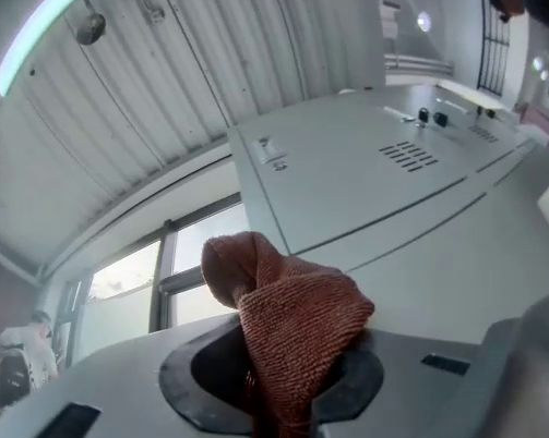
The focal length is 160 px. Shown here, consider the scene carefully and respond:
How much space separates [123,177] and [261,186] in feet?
5.829

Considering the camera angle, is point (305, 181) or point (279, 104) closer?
point (305, 181)

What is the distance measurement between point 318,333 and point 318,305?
12 mm

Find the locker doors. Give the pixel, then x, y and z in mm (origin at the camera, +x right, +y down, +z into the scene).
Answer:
(392, 192), at (125, -30, 156)

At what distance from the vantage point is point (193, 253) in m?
1.155

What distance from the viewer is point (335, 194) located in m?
0.172

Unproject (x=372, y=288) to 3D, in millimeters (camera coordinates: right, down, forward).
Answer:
(73, 49, 105)

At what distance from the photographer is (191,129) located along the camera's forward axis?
4.060 feet

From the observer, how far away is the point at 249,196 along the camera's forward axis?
20.4cm

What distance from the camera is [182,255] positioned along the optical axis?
117.0cm

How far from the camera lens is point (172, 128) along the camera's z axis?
46.03 inches

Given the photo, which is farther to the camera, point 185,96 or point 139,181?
point 139,181

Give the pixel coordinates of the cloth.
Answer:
[289, 323]

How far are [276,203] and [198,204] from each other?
136.5 centimetres

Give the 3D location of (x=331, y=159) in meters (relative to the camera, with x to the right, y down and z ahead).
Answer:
(0.077, -0.081, 0.215)

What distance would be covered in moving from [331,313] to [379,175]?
0.575ft

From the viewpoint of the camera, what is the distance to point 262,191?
0.670ft

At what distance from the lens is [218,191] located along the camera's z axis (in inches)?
52.99
